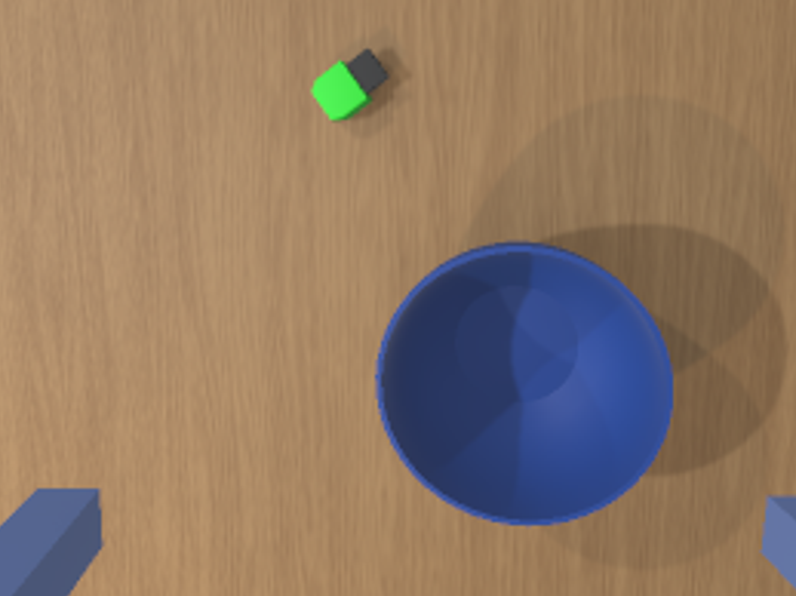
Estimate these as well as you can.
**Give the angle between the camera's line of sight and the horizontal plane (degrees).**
74

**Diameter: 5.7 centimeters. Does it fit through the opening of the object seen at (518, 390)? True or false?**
True

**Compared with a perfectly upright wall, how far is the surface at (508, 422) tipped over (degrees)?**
45

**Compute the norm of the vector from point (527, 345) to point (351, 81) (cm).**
16.7

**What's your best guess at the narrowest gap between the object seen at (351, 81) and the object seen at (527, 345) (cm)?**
9.4

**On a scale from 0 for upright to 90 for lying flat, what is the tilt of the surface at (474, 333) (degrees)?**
89

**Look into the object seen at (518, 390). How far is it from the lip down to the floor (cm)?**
6.6

